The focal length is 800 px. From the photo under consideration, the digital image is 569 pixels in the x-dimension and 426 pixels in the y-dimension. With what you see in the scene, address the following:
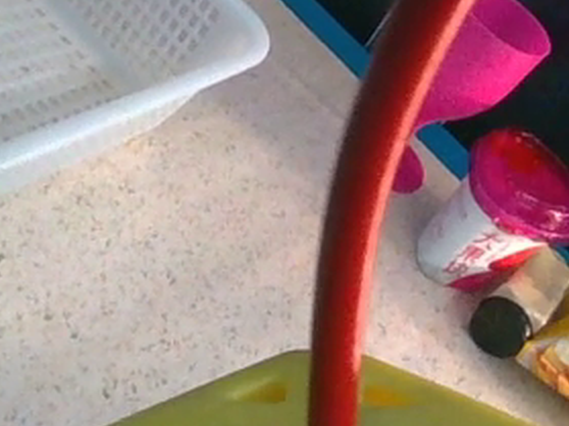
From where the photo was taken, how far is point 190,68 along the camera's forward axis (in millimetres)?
545

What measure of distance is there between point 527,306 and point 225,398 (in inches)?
20.69

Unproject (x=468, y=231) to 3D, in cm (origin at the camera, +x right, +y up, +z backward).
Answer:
(12.9, -1.2, -55.9)

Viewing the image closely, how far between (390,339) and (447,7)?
0.520 m

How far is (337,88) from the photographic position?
707 millimetres

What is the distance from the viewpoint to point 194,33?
0.538m

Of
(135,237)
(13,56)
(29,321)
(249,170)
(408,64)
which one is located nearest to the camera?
(408,64)

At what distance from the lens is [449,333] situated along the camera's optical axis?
581mm

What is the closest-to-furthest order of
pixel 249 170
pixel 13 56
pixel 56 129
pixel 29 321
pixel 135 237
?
pixel 56 129, pixel 29 321, pixel 135 237, pixel 13 56, pixel 249 170

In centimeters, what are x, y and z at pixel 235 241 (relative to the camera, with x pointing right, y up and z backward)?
(-3.2, -1.8, -54.0)

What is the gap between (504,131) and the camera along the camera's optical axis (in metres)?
0.577

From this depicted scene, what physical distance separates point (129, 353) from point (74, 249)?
72mm

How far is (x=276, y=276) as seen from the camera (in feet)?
1.768

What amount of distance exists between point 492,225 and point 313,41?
0.927ft

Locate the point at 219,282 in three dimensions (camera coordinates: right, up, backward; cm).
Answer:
(-4.1, -4.2, -51.4)

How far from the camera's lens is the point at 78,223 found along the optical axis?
1.609 ft

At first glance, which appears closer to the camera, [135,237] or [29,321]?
[29,321]

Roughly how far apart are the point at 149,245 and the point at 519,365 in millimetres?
286

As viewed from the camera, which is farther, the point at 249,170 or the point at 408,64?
the point at 249,170

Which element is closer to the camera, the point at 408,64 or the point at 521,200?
the point at 408,64

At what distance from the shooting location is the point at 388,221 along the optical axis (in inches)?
24.68

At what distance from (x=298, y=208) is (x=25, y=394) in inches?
9.51

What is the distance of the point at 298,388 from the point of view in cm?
8.4
